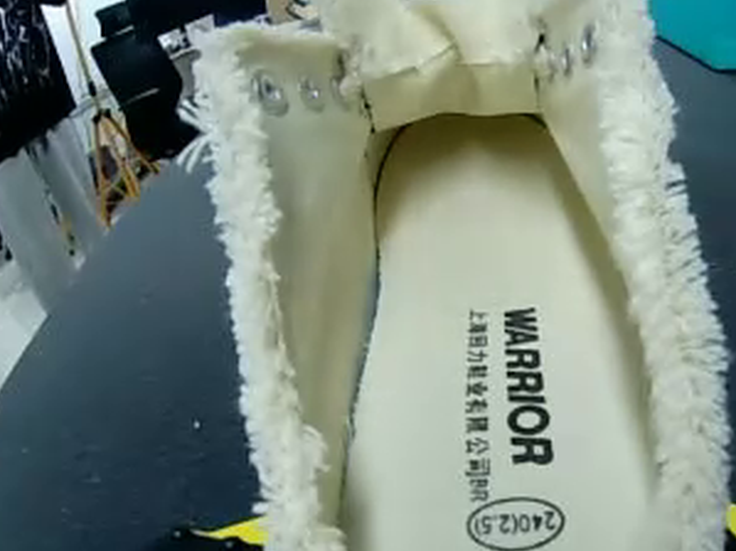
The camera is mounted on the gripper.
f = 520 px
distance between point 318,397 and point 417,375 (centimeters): 2.7
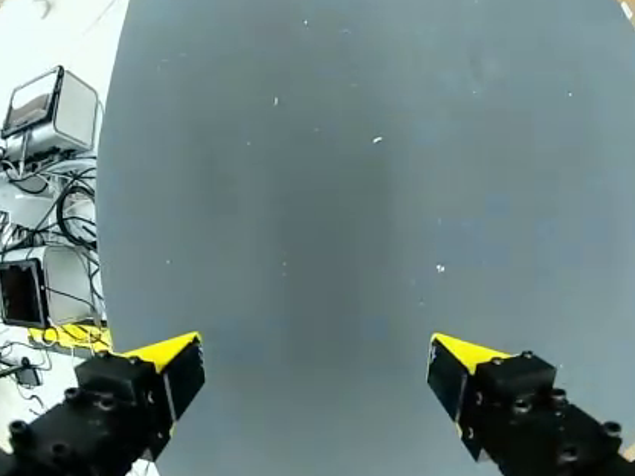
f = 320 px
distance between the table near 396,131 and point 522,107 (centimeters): 12.1
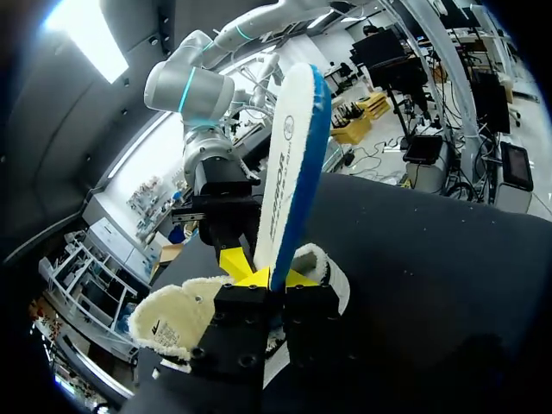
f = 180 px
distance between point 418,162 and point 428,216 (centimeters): 80.5
